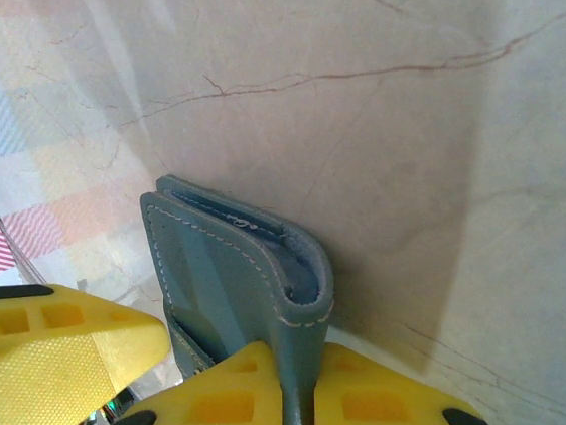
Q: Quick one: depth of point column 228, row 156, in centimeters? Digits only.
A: 9.9
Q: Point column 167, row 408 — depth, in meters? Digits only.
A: 0.064
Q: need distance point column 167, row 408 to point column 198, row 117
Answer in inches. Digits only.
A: 2.7
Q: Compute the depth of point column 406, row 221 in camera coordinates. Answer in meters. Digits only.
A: 0.068
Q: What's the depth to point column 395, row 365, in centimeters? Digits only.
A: 8.3
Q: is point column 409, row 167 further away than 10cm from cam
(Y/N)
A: N
